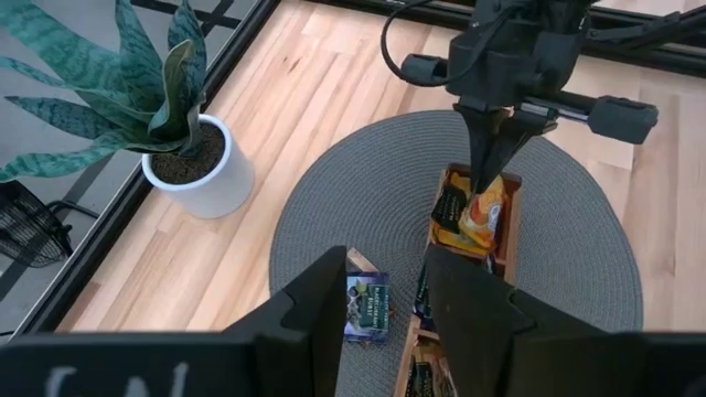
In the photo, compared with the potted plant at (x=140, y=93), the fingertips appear lower.
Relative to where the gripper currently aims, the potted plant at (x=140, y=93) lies 18.8 cm to the left and 4.0 cm up.
